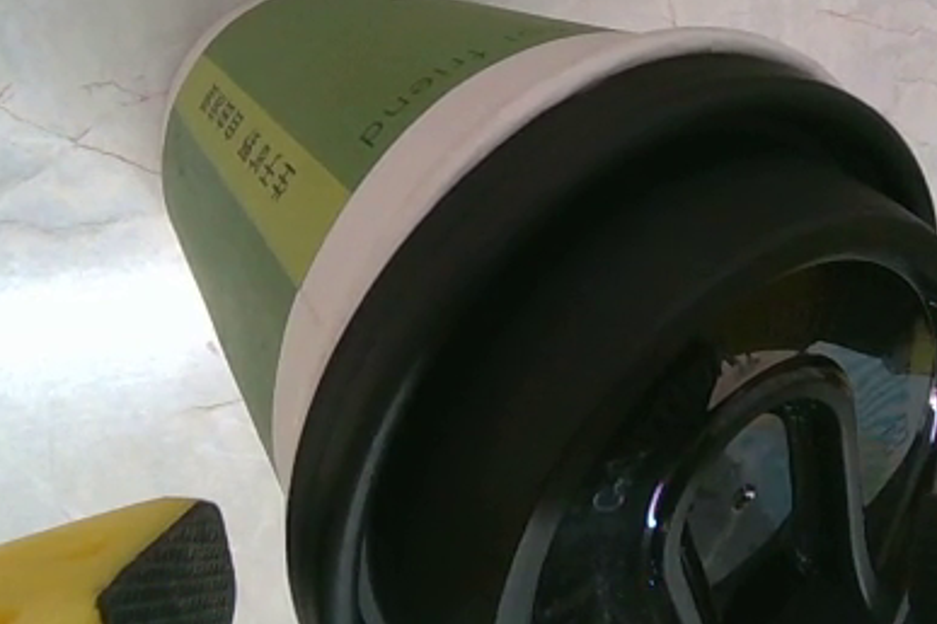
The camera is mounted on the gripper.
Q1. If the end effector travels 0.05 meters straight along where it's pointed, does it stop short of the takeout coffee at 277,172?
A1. no

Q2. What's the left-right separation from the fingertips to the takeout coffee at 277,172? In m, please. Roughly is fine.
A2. 0.04 meters left

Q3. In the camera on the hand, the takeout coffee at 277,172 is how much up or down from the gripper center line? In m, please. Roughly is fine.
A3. 0.02 meters up

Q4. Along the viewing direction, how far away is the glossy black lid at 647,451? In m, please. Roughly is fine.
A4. approximately 0.09 meters

